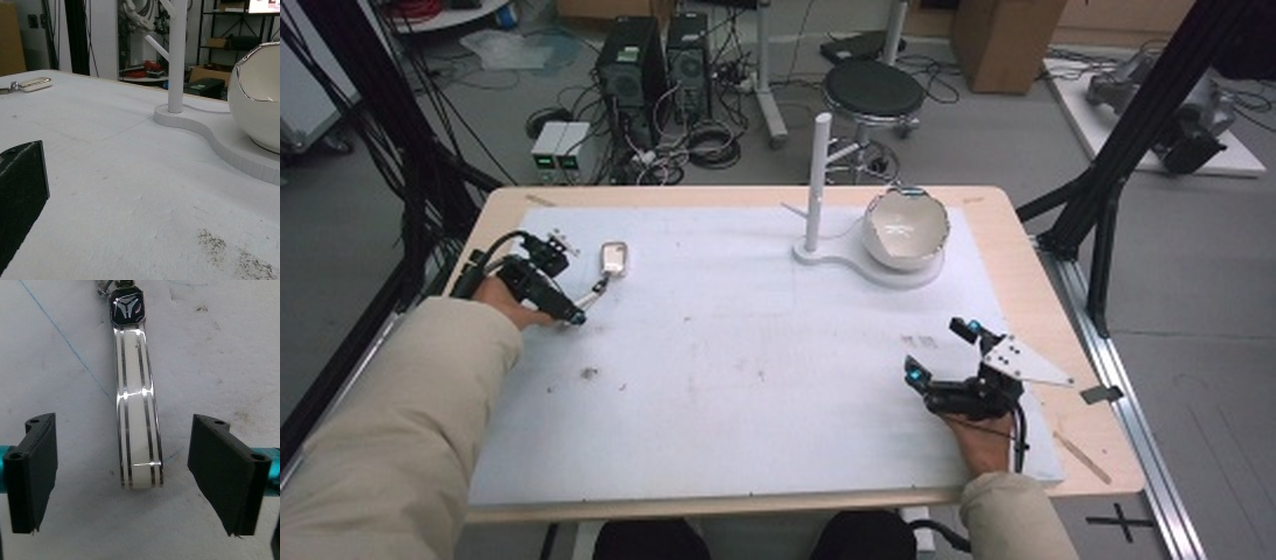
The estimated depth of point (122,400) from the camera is 4 in.
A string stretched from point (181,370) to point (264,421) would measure 2 in.
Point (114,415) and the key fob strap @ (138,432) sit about 1 in from each other.
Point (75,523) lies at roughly 5 in from the camera.
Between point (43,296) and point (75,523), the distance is 5 in.
